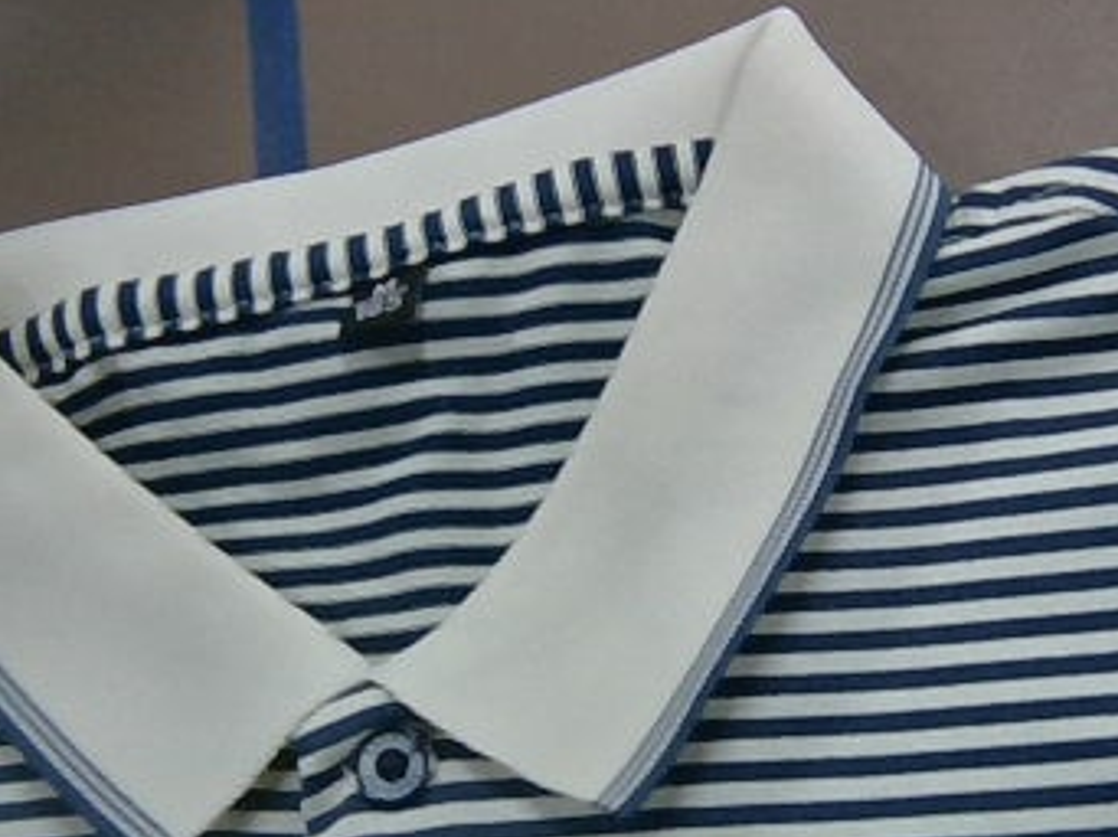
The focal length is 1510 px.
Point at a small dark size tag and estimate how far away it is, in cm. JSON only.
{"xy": [384, 305], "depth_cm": 24.6}
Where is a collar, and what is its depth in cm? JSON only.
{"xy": [122, 649], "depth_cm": 23.5}
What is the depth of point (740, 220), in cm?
23.4
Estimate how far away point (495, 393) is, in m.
0.242
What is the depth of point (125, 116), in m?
0.283
